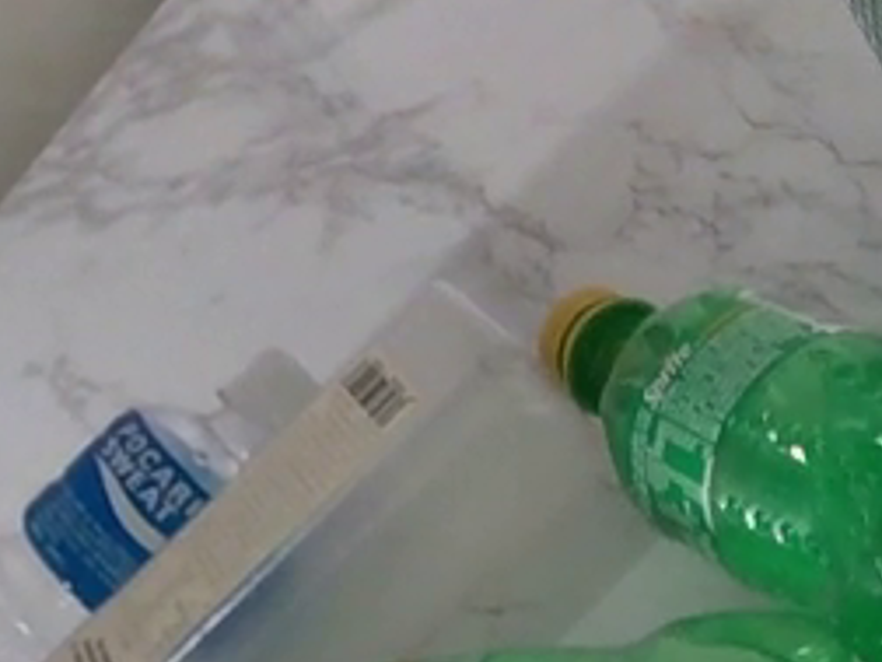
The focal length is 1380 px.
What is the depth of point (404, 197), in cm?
51.6
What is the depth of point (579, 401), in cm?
35.3
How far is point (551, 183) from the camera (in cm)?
46.9
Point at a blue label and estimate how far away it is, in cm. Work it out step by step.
Pixel: (131, 488)
Edge pixels: (52, 570), (176, 447)
Size in the image = sqrt((176 - 52)**2 + (570 - 447)**2) = 175 px
True size ~ 4.8 cm
Depth = focal length * true size / size in the image = 1380 * 4.8 / 175 = 37.9 cm
